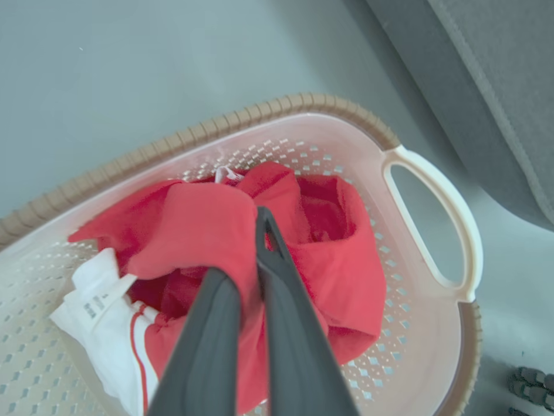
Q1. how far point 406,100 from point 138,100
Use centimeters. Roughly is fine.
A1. 31

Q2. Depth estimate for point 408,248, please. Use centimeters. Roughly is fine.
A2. 22

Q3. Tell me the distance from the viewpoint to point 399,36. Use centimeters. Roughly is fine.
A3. 31

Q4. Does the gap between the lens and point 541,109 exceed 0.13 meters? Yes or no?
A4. yes

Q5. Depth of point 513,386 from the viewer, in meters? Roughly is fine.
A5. 0.39

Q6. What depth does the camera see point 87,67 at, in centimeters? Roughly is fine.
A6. 21

